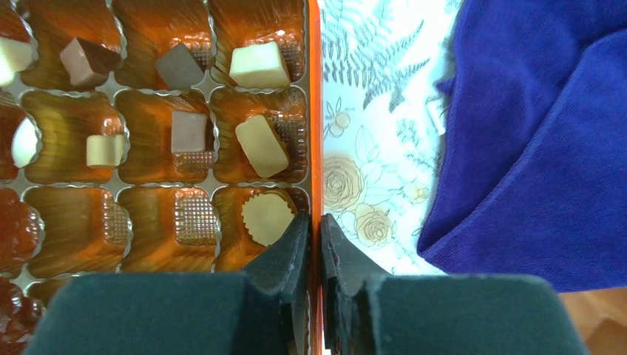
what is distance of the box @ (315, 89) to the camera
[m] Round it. Around 0.13 m.
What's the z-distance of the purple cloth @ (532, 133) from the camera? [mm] I'd estimate 197 mm.
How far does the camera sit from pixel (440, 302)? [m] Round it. The camera is 0.03 m from pixel (440, 302).
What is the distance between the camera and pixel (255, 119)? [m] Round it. It's 0.18 m away.
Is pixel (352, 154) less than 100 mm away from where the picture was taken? nope
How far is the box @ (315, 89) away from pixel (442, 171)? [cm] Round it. Around 13 cm.
